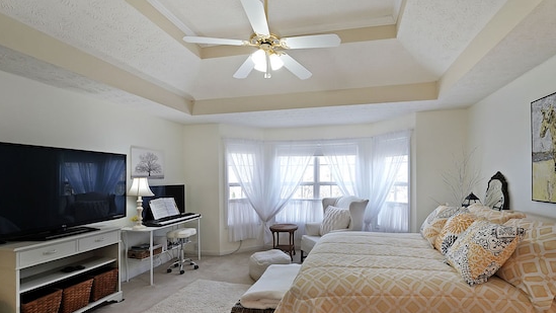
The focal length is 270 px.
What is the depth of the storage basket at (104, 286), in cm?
281.0
